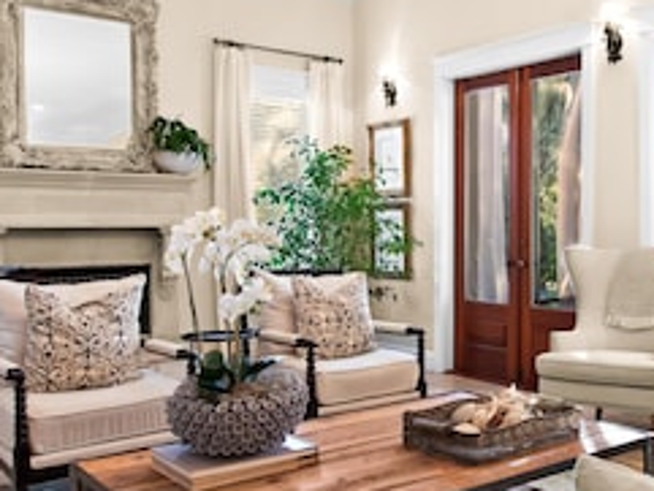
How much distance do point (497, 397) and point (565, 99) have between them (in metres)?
3.51

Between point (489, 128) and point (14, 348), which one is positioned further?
point (489, 128)

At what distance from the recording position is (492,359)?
6338 mm

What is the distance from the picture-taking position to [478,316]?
648 cm

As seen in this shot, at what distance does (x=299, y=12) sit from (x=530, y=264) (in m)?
2.99

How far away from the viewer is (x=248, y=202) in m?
6.95

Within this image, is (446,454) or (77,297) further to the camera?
(77,297)

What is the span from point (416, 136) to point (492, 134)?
0.77m

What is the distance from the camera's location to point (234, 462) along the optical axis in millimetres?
2502

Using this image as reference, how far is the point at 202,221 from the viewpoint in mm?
2649

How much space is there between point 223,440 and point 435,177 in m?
4.55

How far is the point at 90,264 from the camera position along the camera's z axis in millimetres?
6344

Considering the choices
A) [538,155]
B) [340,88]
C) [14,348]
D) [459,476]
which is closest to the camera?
[459,476]

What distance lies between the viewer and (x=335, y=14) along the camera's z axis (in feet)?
24.9

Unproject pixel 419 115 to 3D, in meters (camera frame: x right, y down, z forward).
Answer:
(0.77, -1.04, 6.92)

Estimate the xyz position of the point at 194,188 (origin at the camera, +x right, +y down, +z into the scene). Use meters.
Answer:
(-0.96, -0.42, 6.74)

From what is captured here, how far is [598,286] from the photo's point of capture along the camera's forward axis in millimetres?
4811

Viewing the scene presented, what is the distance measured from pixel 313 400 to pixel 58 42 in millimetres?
3458

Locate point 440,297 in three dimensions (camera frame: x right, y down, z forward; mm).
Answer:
(928, 415, 6745)

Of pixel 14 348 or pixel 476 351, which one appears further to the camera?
pixel 476 351

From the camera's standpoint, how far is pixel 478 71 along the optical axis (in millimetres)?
6352

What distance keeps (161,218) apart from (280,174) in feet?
3.96

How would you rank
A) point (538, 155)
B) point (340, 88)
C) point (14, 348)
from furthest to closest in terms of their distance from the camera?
1. point (340, 88)
2. point (538, 155)
3. point (14, 348)
